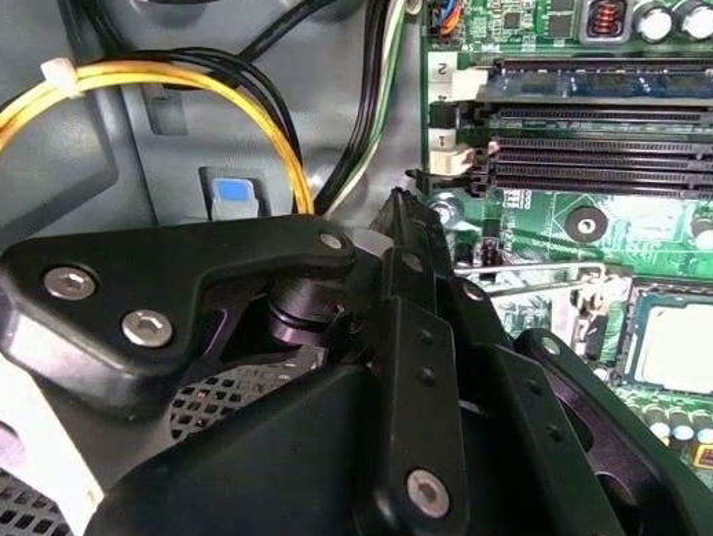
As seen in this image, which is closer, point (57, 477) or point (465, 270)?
point (57, 477)

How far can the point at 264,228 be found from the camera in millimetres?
107

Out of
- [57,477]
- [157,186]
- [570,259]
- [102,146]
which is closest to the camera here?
[57,477]

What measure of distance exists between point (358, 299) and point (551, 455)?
50mm

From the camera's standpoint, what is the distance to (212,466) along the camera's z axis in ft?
0.206

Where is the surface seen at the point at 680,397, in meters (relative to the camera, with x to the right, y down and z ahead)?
(0.109, 0.043, 0.180)

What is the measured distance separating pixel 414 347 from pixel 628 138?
0.094m

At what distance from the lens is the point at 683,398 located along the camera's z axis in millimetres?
180

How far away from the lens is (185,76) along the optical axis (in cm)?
11.2

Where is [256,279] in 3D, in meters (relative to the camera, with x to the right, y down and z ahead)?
(-0.018, 0.002, 0.098)

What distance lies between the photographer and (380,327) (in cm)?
9.6

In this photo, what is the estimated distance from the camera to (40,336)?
68 millimetres

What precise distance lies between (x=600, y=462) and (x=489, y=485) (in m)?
0.036

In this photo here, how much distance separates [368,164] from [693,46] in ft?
0.311

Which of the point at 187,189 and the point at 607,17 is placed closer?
the point at 607,17

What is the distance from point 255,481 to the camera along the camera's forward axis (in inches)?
2.50

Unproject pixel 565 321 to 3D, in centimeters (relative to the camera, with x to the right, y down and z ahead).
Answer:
(6.8, 1.8, 17.7)

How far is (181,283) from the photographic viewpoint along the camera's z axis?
0.272ft

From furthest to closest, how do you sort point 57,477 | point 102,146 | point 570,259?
point 102,146 > point 570,259 > point 57,477

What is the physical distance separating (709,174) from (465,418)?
10.0 cm

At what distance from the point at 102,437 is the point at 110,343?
0.012 metres

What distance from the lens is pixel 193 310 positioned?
0.260 feet

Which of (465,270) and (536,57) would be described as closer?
(536,57)
